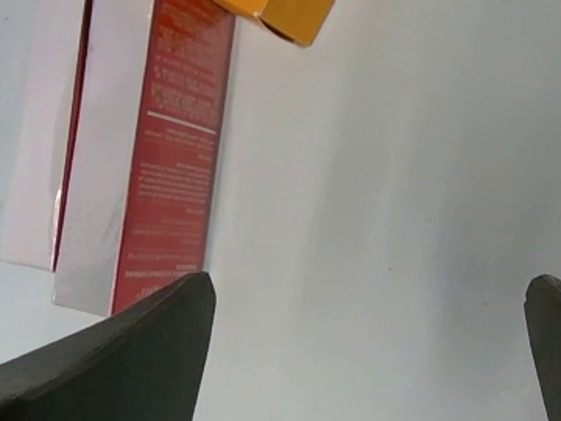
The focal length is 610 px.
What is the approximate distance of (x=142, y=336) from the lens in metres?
0.111

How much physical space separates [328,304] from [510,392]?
3.64 inches

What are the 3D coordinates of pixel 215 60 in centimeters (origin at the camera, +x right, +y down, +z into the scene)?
(-3.2, -7.7, 32.1)

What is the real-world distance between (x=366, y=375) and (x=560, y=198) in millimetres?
117

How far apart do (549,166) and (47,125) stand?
0.236m

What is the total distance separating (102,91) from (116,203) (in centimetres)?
5.4

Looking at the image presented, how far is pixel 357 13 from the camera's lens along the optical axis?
0.292 m

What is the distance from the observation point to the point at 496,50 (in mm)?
254

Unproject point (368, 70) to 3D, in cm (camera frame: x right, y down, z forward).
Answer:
(4.2, -6.6, 28.7)

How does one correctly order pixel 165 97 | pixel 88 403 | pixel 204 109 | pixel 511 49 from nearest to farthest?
pixel 88 403
pixel 511 49
pixel 165 97
pixel 204 109

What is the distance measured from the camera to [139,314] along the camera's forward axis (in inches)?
4.67

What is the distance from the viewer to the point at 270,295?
30.8 centimetres

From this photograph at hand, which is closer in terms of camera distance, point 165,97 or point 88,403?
point 88,403

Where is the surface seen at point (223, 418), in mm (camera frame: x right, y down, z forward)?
(-28, 107, 319)

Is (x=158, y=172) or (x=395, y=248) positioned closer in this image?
(x=395, y=248)

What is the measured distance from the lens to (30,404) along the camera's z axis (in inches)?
3.10

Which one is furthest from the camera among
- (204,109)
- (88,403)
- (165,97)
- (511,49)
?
(204,109)

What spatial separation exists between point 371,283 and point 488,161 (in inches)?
3.01

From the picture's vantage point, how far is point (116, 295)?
0.932 ft

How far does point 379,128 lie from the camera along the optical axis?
0.923 ft

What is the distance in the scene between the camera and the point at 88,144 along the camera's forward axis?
0.300m

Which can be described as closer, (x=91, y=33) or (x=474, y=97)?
(x=474, y=97)

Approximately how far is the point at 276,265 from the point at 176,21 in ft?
0.411
